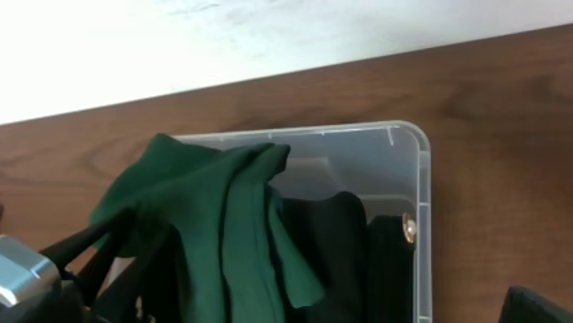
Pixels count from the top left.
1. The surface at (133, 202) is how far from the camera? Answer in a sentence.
The surface at (133, 202) is at a depth of 0.337 m.
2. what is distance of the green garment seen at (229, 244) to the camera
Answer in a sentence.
The camera's distance to the green garment seen at (229, 244) comes out to 0.306 m.
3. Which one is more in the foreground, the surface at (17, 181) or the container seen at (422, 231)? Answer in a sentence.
Between the surface at (17, 181) and the container seen at (422, 231), the one more in the foreground is the container seen at (422, 231).
